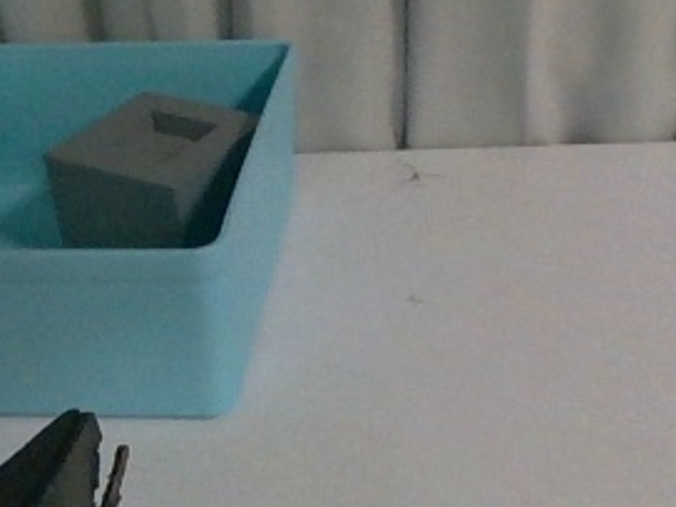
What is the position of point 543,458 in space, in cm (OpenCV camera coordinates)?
(9.5, 9.4, 45.8)

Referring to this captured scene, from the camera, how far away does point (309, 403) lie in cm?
49.6

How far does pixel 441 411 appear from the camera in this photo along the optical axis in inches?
19.15

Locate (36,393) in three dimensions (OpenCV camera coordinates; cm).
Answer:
(-14.3, 6.6, 48.3)

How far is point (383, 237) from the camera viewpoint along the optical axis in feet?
2.012

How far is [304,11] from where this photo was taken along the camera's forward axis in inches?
25.24

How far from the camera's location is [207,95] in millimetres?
633

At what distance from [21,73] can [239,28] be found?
142mm

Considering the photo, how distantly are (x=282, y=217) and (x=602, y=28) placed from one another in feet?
0.830

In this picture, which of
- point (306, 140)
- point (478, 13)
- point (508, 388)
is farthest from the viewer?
point (306, 140)

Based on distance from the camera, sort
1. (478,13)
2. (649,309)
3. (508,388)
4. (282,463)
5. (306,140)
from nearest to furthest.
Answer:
(282,463), (508,388), (649,309), (478,13), (306,140)

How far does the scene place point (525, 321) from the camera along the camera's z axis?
0.541 m

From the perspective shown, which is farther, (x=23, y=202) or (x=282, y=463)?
(x=23, y=202)

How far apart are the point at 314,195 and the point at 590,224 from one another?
0.592ft

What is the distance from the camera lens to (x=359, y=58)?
2.185 feet

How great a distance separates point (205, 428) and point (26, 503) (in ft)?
1.333

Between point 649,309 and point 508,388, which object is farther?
point 649,309

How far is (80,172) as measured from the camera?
1.748 ft

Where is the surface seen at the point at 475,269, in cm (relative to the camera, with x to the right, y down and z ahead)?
(8.2, 0.9, 58.2)

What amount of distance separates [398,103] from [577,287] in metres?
0.203

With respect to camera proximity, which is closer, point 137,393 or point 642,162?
point 137,393

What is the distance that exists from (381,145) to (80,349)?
31.5cm

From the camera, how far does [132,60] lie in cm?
62.5
